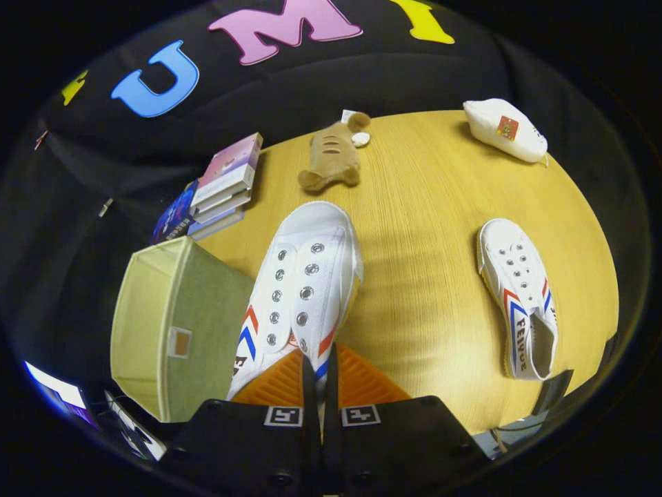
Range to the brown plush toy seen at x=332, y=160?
39.5 centimetres.
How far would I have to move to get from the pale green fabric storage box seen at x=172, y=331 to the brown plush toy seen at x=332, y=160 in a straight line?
39.6 centimetres.
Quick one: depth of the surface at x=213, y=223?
47.7 centimetres.
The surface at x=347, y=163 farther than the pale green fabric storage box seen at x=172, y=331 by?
22.2 centimetres.
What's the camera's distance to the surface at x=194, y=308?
21.4 centimetres.
